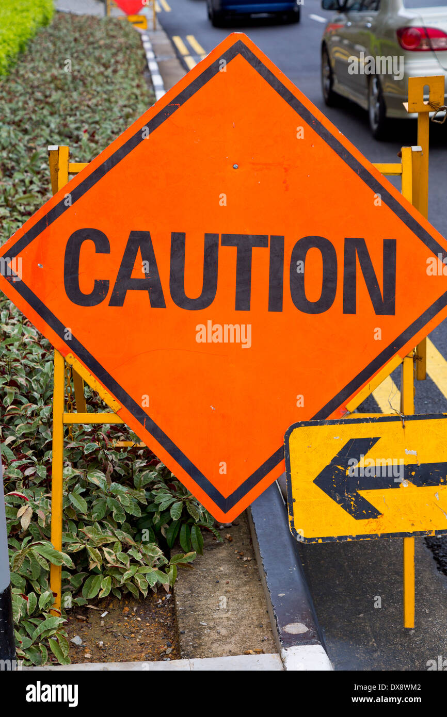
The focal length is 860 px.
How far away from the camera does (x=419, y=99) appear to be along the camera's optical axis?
125 inches

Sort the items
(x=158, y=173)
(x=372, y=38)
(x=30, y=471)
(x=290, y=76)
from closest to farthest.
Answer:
1. (x=158, y=173)
2. (x=30, y=471)
3. (x=372, y=38)
4. (x=290, y=76)

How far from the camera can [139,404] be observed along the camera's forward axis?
9.93 feet

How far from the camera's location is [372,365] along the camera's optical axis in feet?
9.93

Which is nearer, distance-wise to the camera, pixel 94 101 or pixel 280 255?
pixel 280 255

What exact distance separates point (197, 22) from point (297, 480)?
23207 mm

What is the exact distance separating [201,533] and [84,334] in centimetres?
100

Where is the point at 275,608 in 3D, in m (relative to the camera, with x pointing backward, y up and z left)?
(-2.96, -0.86, -0.18)

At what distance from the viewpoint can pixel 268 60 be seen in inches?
114

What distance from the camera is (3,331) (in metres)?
4.94

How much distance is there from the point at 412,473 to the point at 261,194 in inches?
42.7

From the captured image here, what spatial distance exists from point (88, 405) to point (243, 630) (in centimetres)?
164

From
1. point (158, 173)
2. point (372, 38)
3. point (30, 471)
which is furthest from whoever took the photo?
point (372, 38)

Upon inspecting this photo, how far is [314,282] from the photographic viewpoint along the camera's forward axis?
298 centimetres

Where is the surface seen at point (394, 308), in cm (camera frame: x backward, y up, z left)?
(-299, 18, -60)

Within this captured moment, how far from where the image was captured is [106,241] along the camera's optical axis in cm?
297

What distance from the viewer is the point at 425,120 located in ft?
10.7

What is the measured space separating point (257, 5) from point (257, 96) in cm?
1956

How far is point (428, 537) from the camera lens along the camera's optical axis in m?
3.68

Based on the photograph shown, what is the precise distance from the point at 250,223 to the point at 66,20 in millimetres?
19940

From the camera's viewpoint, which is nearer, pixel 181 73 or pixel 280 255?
pixel 280 255
